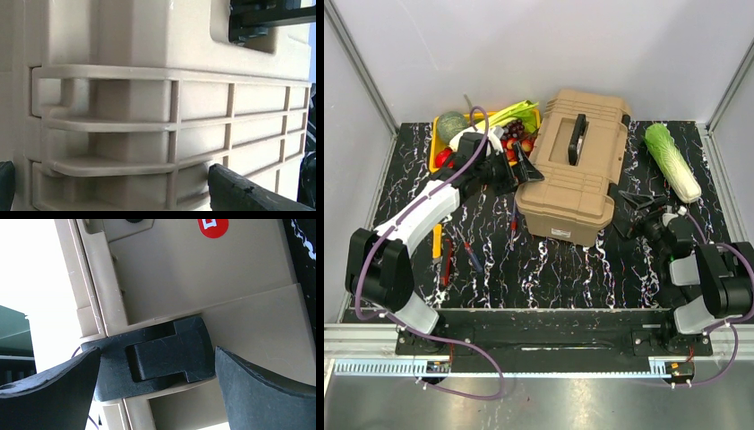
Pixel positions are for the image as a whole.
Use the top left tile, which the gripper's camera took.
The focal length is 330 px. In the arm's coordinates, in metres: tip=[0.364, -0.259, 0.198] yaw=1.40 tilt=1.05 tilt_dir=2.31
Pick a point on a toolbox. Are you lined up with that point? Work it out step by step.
Toolbox: at (121, 74)
Spot straight below the gripper: (109, 169)
Offset right in the picture ≈ -0.013 m (measured parallel to the ground, though from here the point appears right of the landing spot)
Offset up in the picture ≈ 0.041 m
Picture right, in the arm's axes = (cos(yaw), sin(yaw)) = (cos(1.40), sin(1.40)) = (0.170, 0.985)
Picture up, in the arm's axes = (-sin(yaw), cos(yaw)) = (-0.985, 0.170)
Move = offset right × picture right + offset up × picture up = -0.013 × (0.170, 0.985) + 0.041 × (-0.985, 0.170) = (-0.043, -0.006) m
Target = tip + move = (0.364, -0.259) + (-0.043, -0.006) = (0.321, -0.265) m
Length of the move = √((-0.043)² + (-0.006)²) = 0.043 m
Lined up (within 0.02 m)? 0.043 ≥ 0.02, so no
